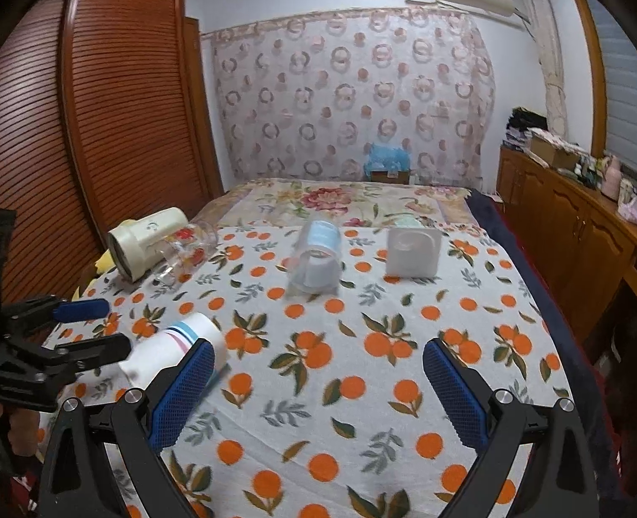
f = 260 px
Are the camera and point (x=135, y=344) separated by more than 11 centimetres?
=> yep
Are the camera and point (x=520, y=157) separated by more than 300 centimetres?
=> nope
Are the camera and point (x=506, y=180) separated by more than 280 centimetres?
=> nope
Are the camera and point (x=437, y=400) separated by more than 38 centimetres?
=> nope
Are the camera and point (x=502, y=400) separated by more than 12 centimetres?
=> nope
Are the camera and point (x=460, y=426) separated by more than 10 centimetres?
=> nope
